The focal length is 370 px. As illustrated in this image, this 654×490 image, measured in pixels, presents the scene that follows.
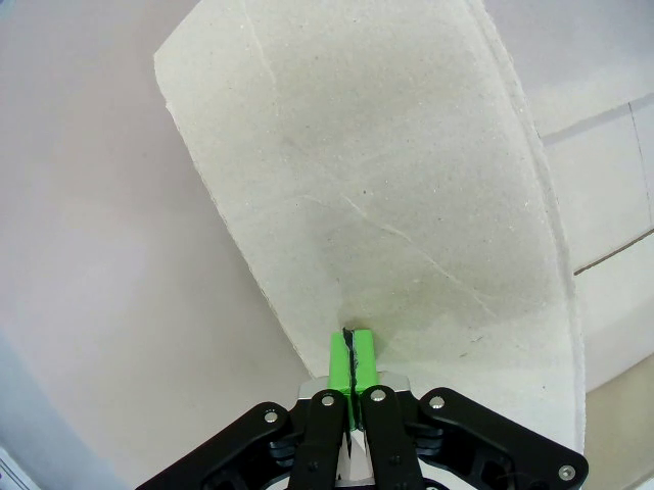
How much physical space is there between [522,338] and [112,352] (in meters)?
0.297

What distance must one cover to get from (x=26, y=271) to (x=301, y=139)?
291mm

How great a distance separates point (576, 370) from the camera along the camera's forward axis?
0.121 metres

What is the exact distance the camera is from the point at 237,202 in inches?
6.03

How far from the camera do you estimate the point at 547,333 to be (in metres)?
0.118

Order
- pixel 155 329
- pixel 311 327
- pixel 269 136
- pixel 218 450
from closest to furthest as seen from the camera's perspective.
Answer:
pixel 218 450 < pixel 269 136 < pixel 311 327 < pixel 155 329

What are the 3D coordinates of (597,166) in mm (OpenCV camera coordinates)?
(166, -60, 185)

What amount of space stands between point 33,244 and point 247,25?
26.0 centimetres

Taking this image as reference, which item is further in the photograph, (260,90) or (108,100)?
(108,100)

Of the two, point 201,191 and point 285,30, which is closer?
point 285,30

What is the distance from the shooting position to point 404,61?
3.81 inches

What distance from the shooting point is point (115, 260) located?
0.233m

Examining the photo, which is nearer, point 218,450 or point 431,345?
point 218,450

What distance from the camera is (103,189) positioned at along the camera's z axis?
21.4 cm

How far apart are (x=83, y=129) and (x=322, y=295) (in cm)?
20.0

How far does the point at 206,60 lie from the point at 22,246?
25.0 centimetres

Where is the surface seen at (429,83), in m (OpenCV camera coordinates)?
(0.028, -0.052, 0.097)

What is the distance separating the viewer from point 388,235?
127 millimetres

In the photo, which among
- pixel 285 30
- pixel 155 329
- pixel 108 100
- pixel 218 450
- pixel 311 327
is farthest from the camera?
pixel 155 329

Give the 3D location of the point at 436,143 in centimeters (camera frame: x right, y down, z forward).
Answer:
(3.2, -3.6, 10.5)

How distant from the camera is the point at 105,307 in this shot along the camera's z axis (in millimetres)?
249

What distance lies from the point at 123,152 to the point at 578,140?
11.22 inches

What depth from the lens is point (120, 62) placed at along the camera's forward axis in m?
0.182
